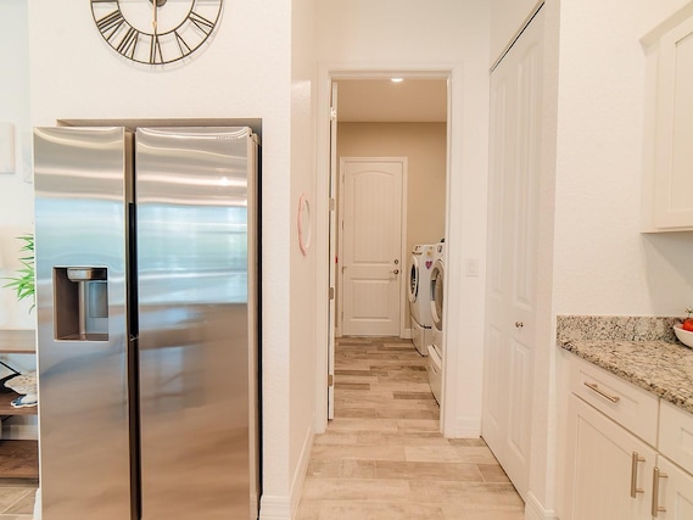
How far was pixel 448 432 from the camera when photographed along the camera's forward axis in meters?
2.44

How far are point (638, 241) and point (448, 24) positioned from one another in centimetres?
180

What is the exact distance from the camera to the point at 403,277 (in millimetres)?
4969

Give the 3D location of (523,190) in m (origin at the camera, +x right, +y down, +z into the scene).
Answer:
(0.93, -0.37, 1.88)

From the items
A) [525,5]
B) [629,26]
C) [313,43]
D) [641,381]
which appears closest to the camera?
[641,381]

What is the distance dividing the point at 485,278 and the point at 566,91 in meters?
1.24

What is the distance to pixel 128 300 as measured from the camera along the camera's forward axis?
1.51 meters

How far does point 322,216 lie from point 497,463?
188cm

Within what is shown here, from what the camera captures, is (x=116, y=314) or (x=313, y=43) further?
(x=313, y=43)

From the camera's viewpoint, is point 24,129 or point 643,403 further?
point 24,129

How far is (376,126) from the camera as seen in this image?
491 centimetres

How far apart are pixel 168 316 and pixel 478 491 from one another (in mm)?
1801

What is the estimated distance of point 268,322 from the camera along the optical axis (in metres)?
1.60

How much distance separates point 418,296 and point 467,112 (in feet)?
7.72

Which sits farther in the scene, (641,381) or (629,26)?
(629,26)

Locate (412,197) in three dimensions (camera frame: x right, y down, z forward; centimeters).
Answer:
(91, -86, 497)

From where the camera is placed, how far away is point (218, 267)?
4.84 feet

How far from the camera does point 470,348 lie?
2.42 metres

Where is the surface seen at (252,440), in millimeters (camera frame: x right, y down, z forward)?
(-395, 760, 1522)

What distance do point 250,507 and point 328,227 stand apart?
1625mm

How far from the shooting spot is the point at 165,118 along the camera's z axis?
1.62 m

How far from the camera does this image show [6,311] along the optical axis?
2293mm

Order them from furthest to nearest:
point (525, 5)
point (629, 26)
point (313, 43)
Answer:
point (313, 43) → point (525, 5) → point (629, 26)
